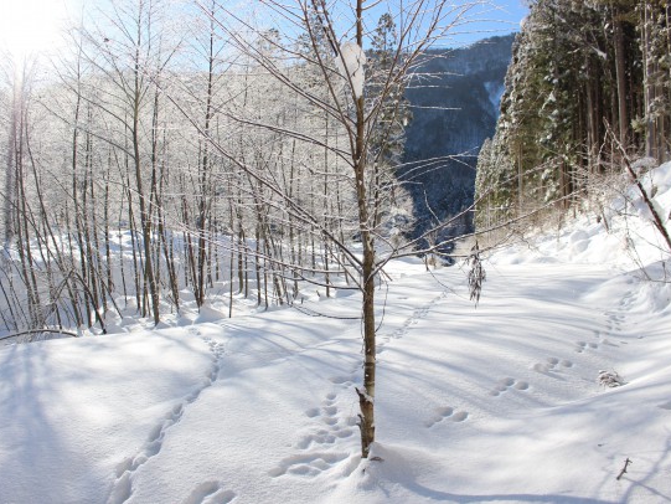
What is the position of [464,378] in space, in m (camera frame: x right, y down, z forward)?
(1.26, 1.23, 4.18)

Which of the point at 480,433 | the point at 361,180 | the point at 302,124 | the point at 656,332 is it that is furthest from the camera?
the point at 302,124

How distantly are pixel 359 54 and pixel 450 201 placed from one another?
79453 millimetres

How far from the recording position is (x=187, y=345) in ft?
18.0

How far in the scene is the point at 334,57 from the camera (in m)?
2.31

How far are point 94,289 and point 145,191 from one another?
455 centimetres

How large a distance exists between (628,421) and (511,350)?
2.28 metres

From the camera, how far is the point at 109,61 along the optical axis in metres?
8.53

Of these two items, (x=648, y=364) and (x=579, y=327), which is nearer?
(x=648, y=364)

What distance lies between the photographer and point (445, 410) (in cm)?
361

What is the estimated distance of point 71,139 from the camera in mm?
12933

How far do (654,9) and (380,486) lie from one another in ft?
63.1

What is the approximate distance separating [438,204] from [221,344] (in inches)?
3027

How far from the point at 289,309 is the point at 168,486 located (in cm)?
598

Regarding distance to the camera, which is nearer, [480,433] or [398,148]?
[480,433]

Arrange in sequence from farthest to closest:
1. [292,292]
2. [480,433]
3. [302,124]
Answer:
[292,292]
[302,124]
[480,433]

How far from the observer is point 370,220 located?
7.79 feet

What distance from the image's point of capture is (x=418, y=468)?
8.66ft

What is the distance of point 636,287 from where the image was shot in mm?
7705

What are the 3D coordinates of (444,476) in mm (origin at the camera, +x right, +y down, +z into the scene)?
(653, 1340, 2566)

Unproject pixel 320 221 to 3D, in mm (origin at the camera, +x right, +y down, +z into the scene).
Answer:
(-92, -186, 2614)

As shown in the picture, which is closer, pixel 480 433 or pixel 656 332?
pixel 480 433

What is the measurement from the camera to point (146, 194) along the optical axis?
10.8m
